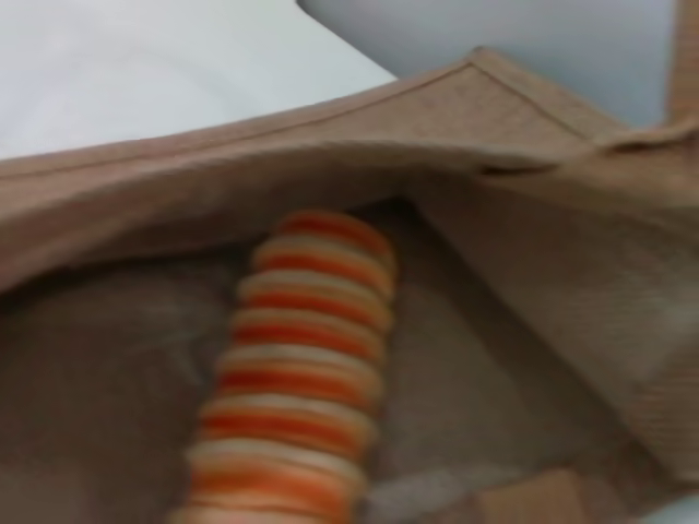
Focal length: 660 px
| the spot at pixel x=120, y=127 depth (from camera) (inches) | 13.5 |
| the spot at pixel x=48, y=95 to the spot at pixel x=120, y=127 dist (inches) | 1.8 |
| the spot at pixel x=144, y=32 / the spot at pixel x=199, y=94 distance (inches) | 2.6 |
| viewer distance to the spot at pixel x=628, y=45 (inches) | 12.8 |
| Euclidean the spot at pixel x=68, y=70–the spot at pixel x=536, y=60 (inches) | 10.2 |
